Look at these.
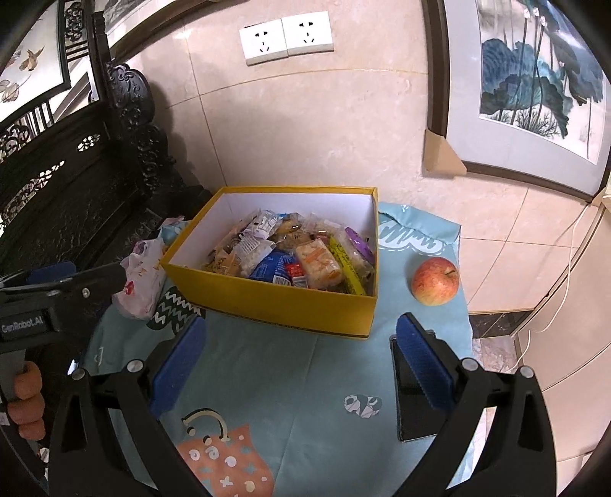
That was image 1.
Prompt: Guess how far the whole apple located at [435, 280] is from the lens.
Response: Looking through the camera, the whole apple located at [435, 280] is about 11.8 inches away.

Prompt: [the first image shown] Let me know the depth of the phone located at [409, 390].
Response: The camera sees the phone located at [409, 390] at a depth of 9.8 inches.

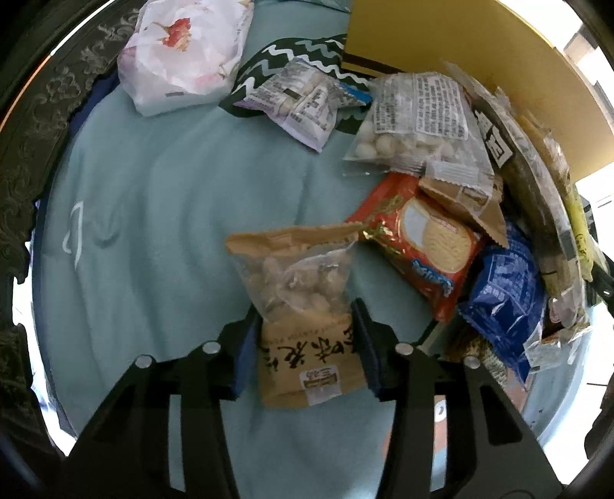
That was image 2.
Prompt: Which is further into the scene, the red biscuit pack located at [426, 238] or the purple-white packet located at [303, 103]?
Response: Of the red biscuit pack located at [426, 238] and the purple-white packet located at [303, 103], the one farther from the camera is the purple-white packet.

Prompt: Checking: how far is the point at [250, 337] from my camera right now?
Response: The point at [250, 337] lies at roughly 3.5 inches from the camera.

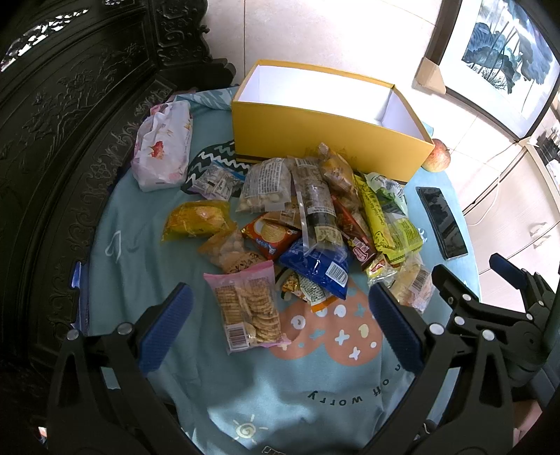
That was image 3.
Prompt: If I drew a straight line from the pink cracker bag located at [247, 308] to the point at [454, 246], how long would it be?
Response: Going straight from the pink cracker bag located at [247, 308] to the point at [454, 246] covers 14.7 inches.

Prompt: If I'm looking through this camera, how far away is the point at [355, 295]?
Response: The point at [355, 295] lies at roughly 10.6 inches from the camera.

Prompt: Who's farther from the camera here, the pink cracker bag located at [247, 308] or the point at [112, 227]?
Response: Of the pink cracker bag located at [247, 308] and the point at [112, 227], the one with the larger depth is the point at [112, 227].

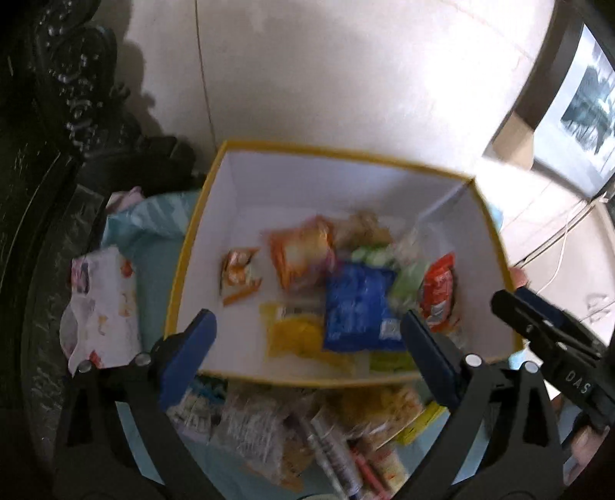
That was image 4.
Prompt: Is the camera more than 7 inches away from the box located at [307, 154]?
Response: Yep.

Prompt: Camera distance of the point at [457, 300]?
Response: The distance between the lens and the point at [457, 300] is 10.7 inches.

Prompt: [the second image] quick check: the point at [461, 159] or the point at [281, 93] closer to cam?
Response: Between the point at [281, 93] and the point at [461, 159], the nearer to the camera turns out to be the point at [461, 159].

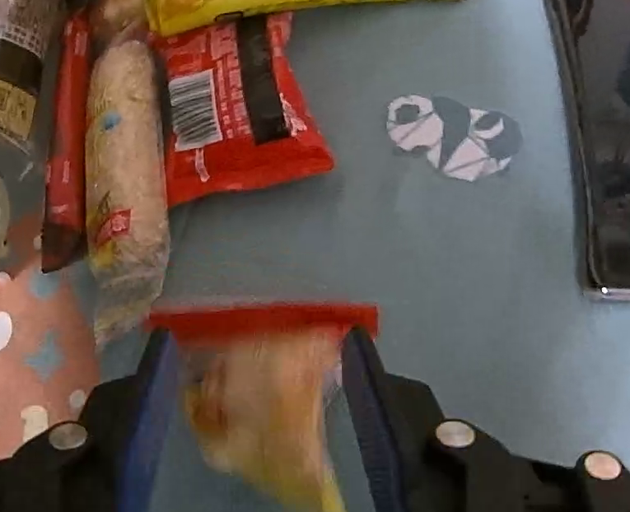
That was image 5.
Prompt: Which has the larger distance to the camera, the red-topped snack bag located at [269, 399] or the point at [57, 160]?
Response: Between the red-topped snack bag located at [269, 399] and the point at [57, 160], the greater distance from the camera belongs to the point at [57, 160].

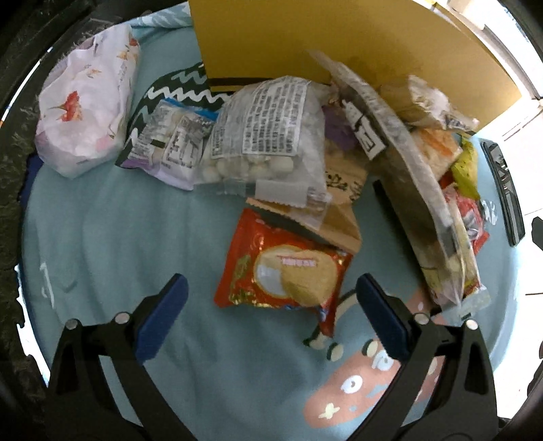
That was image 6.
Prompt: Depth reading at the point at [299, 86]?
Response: The depth of the point at [299, 86] is 4.2 inches.

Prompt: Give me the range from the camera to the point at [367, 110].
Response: In camera coordinates, the point at [367, 110] has a depth of 3.7 inches.

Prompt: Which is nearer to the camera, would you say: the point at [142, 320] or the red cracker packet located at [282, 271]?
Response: Between the point at [142, 320] and the red cracker packet located at [282, 271], the lens is nearest to the point at [142, 320].

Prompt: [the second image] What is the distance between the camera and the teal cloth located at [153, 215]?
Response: Judging by eye, the teal cloth located at [153, 215] is 5.0 inches from the camera.

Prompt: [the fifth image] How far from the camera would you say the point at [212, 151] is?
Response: The point at [212, 151] lies at roughly 6.7 inches from the camera.

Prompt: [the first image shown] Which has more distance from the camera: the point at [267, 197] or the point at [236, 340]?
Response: Between the point at [236, 340] and the point at [267, 197], the object deeper in the scene is the point at [267, 197].

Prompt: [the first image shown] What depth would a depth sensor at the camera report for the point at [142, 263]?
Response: The distance from the camera to the point at [142, 263] is 16.4 inches.

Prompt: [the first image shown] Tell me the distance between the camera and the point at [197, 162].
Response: The point at [197, 162] lies at roughly 21.0 inches from the camera.

